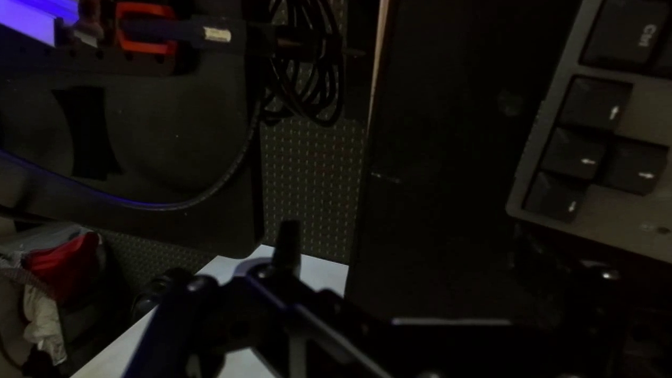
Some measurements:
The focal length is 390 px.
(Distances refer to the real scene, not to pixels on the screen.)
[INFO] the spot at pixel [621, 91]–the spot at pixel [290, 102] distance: 22 cm
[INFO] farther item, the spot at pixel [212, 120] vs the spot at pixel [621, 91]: The spot at pixel [212, 120]
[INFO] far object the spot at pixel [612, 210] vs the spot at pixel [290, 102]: The spot at pixel [290, 102]
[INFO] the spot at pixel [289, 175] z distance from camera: 113 cm
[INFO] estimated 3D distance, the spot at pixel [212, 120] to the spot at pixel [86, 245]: 135 cm
